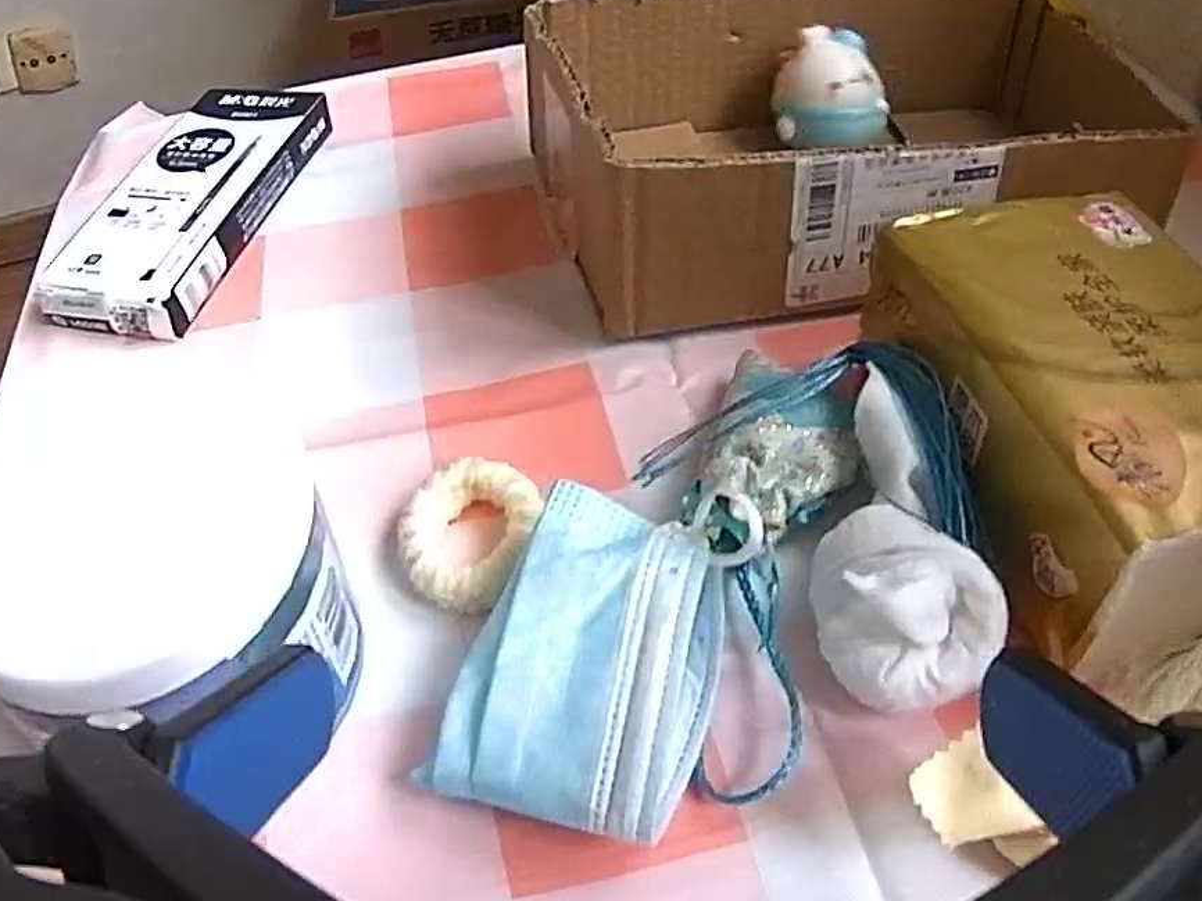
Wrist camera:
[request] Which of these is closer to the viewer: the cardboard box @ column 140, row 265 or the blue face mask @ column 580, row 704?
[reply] The blue face mask is closer to the camera.
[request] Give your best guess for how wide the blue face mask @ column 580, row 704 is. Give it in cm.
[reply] Somewhere near 5.6 centimetres.
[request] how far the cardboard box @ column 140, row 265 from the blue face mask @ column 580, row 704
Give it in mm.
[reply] About 251 millimetres, straight-line.
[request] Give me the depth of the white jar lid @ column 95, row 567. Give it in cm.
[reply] 19.5 centimetres or so.
